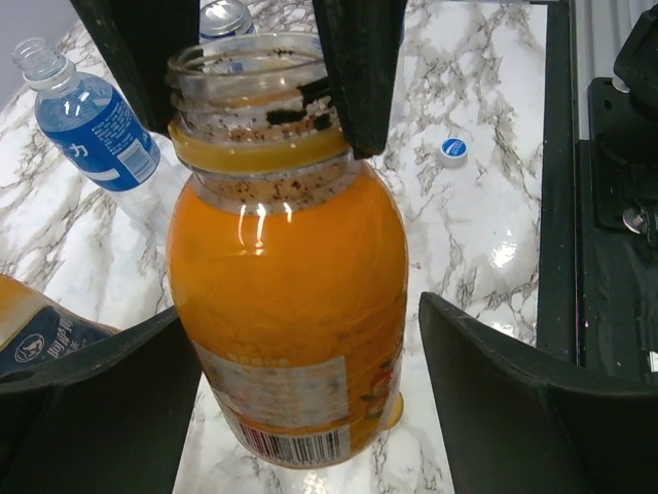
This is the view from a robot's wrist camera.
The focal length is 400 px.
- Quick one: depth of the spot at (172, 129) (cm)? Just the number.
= 8
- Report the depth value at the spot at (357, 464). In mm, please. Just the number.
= 309
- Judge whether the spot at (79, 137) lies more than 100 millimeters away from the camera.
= yep
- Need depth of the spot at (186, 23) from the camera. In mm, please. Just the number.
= 82
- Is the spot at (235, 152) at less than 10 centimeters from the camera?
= yep
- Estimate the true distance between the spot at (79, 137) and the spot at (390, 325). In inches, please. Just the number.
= 11
